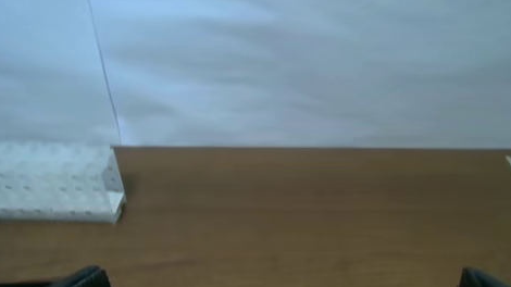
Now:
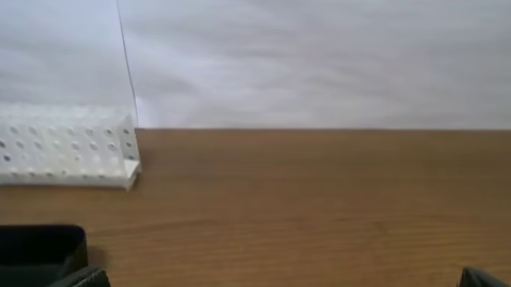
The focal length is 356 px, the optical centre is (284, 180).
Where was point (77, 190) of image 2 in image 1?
[66, 225]
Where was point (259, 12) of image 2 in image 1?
[238, 42]
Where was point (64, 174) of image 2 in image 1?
[52, 210]
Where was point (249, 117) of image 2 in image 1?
[229, 137]
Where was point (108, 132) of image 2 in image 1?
[92, 175]
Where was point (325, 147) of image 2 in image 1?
[301, 170]
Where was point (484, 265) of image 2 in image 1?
out of view
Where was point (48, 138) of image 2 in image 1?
[35, 181]
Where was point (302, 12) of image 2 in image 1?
[281, 43]
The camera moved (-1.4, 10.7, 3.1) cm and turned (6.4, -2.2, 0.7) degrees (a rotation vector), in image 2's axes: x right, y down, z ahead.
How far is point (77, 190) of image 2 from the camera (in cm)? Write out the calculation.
Same point in image 1: (66, 225)
Lens distortion: small
Corrected for the turn = (66, 225) rotated by (-6.4, 2.2, -0.7) degrees = (81, 267)
Disparity in y = 267 - 190 = 77 px
Pixels from centre = 267 - 180 = 87 px
Depth = (focal length × move down - pixels from centre × move ahead) / disparity = (356 × 10.7 - 87 × 3.1) / 77 = (3809.2 - 269.7) / 77 = 3539.5 / 77 = 46.0 cm
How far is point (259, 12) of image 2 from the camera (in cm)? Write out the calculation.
Same point in image 1: (238, 42)
Lens distortion: small
Corrected for the turn = (238, 42) rotated by (-6.4, 2.2, -0.7) degrees = (252, 87)
Disparity in y = 87 - 12 = 75 px
Pixels from centre = 87 - 180 = -93 px
Depth = (focal length × move down - pixels from centre × move ahead) / disparity = (356 × 10.7 - (-93) × 3.1) / 75 = (3809.2 - (-288.3)) / 75 = 4097.5 / 75 = 54.6 cm
